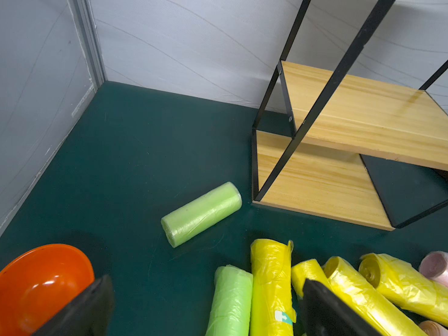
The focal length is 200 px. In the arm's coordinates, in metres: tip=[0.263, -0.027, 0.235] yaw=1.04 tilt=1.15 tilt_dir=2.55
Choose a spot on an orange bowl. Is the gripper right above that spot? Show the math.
Orange bowl: at (33, 287)
Spot straight below the gripper: (185, 329)
Offset right in the picture ≈ -0.192 m
Offset up in the picture ≈ 0.038 m
Picture right, in the arm's axes = (cos(yaw), sin(yaw)) = (cos(1.04), sin(1.04)) = (0.506, 0.862)
Picture up, in the arm's axes = (-sin(yaw), cos(yaw)) = (-0.862, 0.506)
Move = offset right × picture right + offset up × picture up = -0.192 × (0.506, 0.862) + 0.038 × (-0.862, 0.506) = (-0.130, -0.146) m
Goal = tip + move = (0.263, -0.027) + (-0.130, -0.146) = (0.133, -0.173) m
Distance to move = √((-0.130)² + (-0.146)²) = 0.195 m
Lined up (within 0.02 m)? 0.195 ≥ 0.02, so no
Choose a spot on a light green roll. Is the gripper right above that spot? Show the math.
Light green roll: at (217, 204)
Spot straight below the gripper: (185, 329)
Offset right in the picture ≈ 0.042 m
Offset up in the picture ≈ 0.159 m
Picture right, in the arm's axes = (cos(yaw), sin(yaw)) = (cos(1.04), sin(1.04)) = (0.506, 0.862)
Picture up, in the arm's axes = (-sin(yaw), cos(yaw)) = (-0.862, 0.506)
Move = offset right × picture right + offset up × picture up = 0.042 × (0.506, 0.862) + 0.159 × (-0.862, 0.506) = (-0.116, 0.117) m
Goal = tip + move = (0.263, -0.027) + (-0.116, 0.117) = (0.147, 0.090) m
Distance to move = √((-0.116)² + 0.117²) = 0.165 m
Lined up (within 0.02 m)? 0.165 ≥ 0.02, so no
